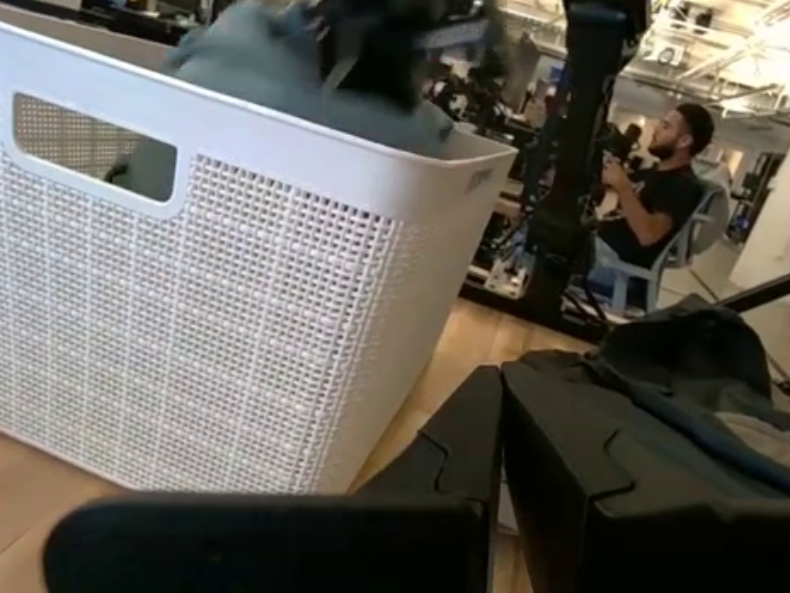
Prompt: Do I correct left or right to get aligned with the basket near x=188, y=338?
(A) left
(B) right
Response: (A) left

